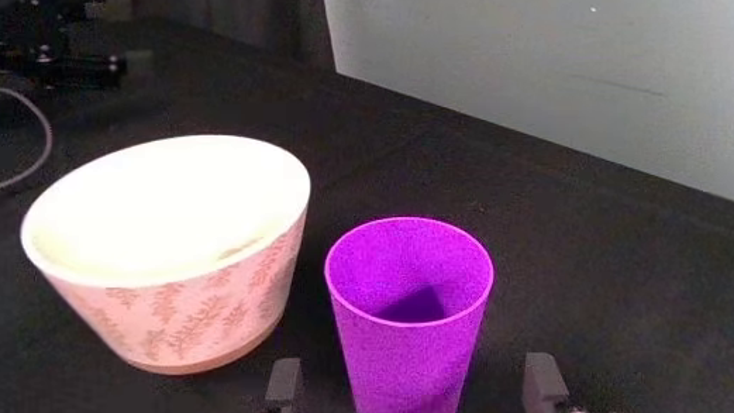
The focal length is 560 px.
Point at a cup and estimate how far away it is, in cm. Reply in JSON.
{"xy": [409, 278], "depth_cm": 25.4}
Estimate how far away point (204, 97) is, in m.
0.582
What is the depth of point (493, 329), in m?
0.309
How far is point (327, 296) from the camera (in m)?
0.324
